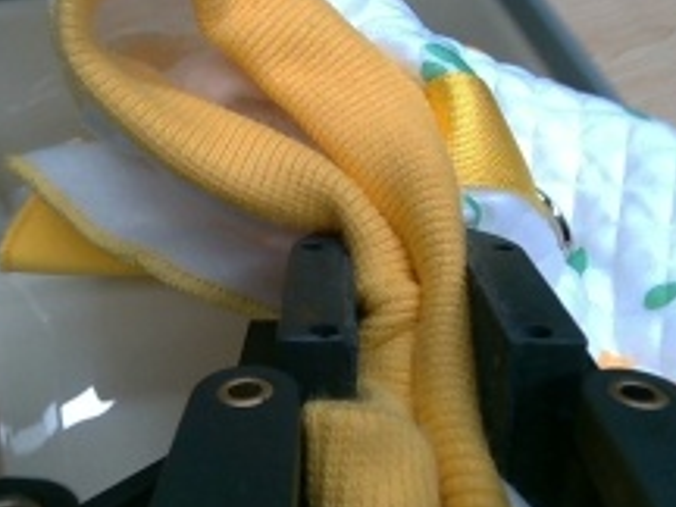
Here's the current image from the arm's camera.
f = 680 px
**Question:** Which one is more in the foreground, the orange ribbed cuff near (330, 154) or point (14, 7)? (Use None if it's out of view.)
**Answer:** orange ribbed cuff near (330, 154)

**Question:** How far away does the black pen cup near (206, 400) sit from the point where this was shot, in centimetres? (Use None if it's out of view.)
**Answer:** None

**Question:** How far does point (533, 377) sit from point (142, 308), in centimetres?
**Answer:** 18

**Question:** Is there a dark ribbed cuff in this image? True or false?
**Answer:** false

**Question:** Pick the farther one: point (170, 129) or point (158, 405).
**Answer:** point (158, 405)

